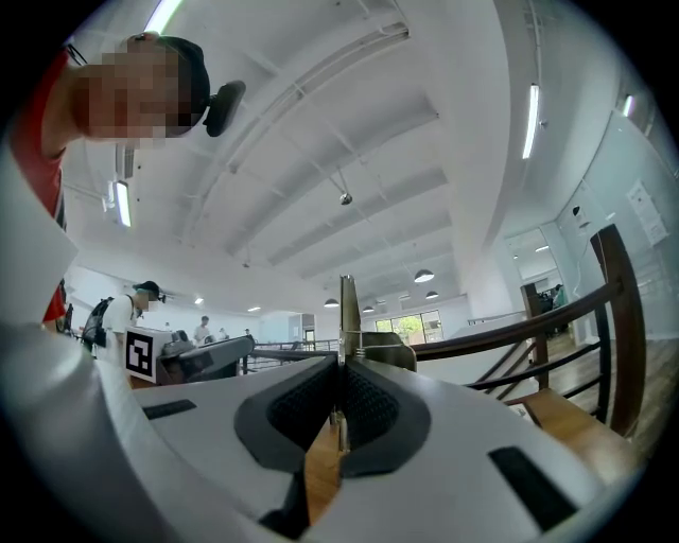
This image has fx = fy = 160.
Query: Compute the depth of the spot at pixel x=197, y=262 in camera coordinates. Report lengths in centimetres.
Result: The depth is 351.8 centimetres.
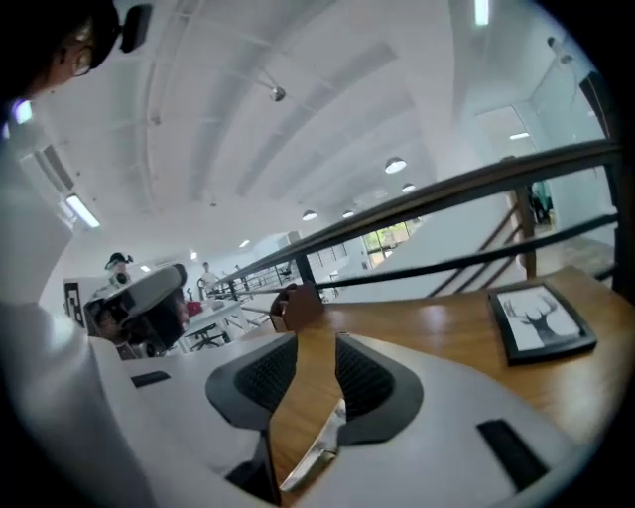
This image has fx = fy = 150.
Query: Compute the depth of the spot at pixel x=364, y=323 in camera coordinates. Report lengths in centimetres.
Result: The depth is 37.2 centimetres.
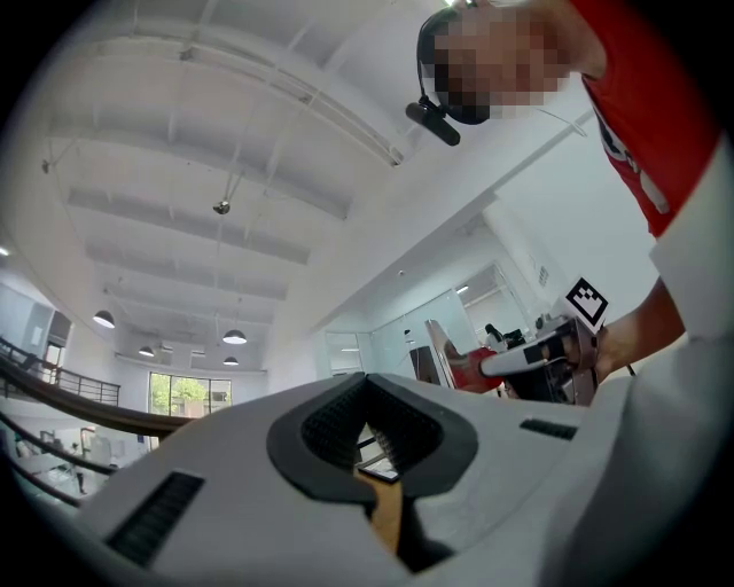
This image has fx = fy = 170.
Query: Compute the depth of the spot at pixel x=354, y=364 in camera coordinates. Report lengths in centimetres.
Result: The depth is 414.6 centimetres.
